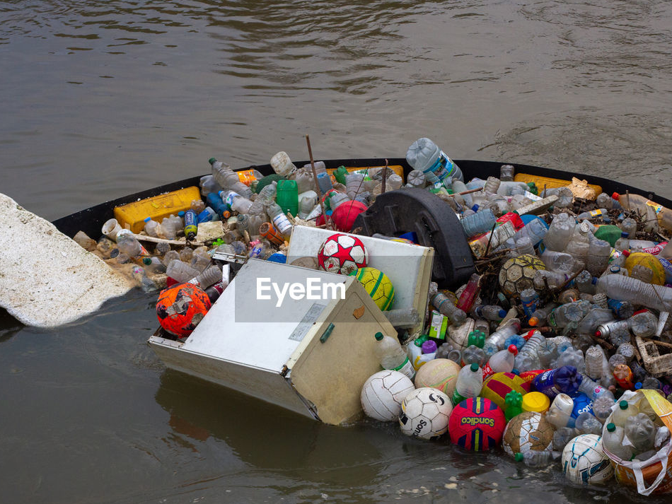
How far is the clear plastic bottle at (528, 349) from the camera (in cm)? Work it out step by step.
Opposite edges: (533, 331), (527, 370)
Actual size ≈ 26.6 cm
Size in pixels = √((533 - 527)² + (370 - 331)²) = 39 px
Focal length ≈ 660 px
Depth = focal length × actual size / size in pixels = 660 × 26.6 / 39 = 450.2 cm
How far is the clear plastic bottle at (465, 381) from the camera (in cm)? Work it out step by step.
Opposite edges: (467, 364), (457, 404)
Actual size ≈ 25.5 cm
Size in pixels = √((467 - 457)² + (404 - 364)²) = 41 px
Depth = focal length × actual size / size in pixels = 660 × 25.5 / 41 = 410.5 cm
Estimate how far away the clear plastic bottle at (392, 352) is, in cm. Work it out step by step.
Opposite edges: (376, 332), (411, 378)
Actual size ≈ 38.8 cm
Size in pixels = √((411 - 376)² + (378 - 332)²) = 58 px
Depth = focal length × actual size / size in pixels = 660 × 38.8 / 58 = 441.5 cm
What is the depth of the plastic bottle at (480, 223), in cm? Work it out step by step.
Opposite edges: (463, 228), (495, 216)
Actual size ≈ 30.5 cm
Size in pixels = √((495 - 463)² + (228 - 216)²) = 34 px
Depth = focal length × actual size / size in pixels = 660 × 30.5 / 34 = 592.1 cm
